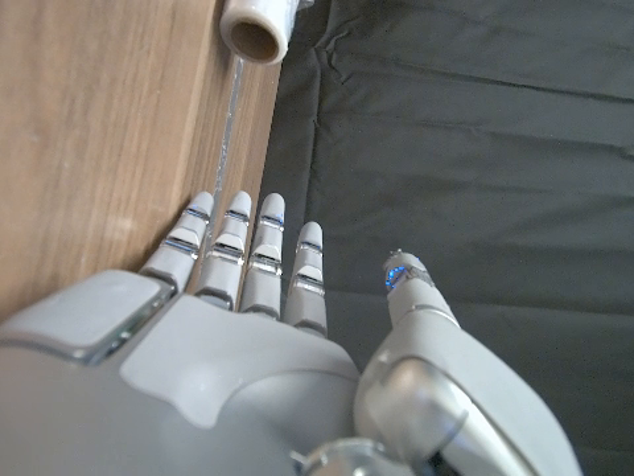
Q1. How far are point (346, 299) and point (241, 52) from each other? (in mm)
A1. 402 millimeters

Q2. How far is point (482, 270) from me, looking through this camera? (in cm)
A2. 55.6 centimeters

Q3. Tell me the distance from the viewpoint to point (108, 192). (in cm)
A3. 10.3 centimeters

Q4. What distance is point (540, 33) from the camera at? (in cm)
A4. 58.5 centimeters

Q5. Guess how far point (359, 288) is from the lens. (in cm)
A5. 52.7 centimeters

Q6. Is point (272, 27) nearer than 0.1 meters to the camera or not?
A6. no

